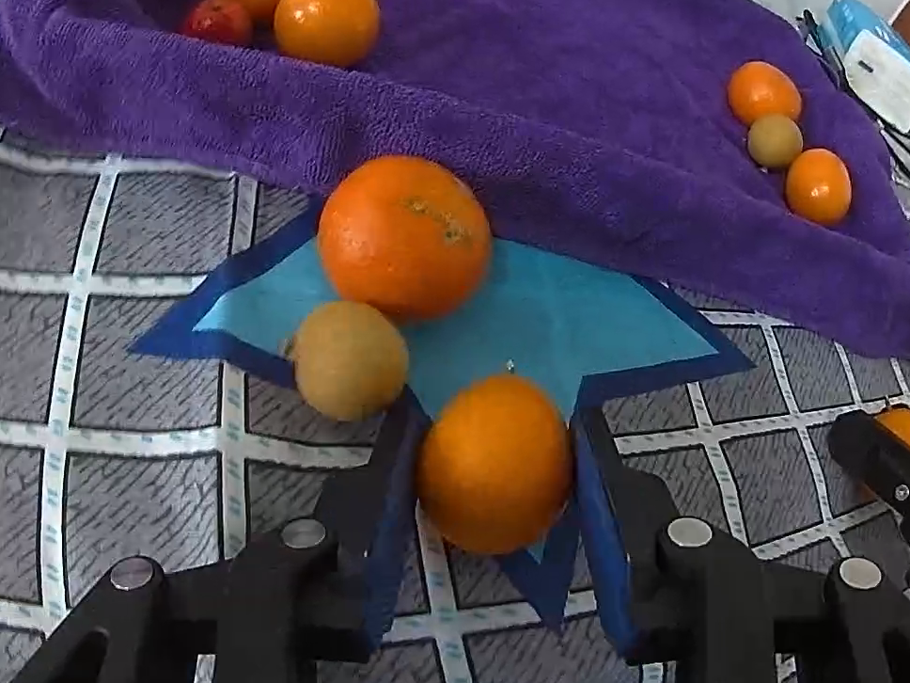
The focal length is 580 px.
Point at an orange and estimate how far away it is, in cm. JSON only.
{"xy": [494, 457], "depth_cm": 10.0}
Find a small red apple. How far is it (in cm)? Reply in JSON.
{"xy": [218, 21], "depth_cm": 15.2}
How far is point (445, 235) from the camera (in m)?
0.125
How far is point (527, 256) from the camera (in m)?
0.168
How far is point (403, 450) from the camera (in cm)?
10.0
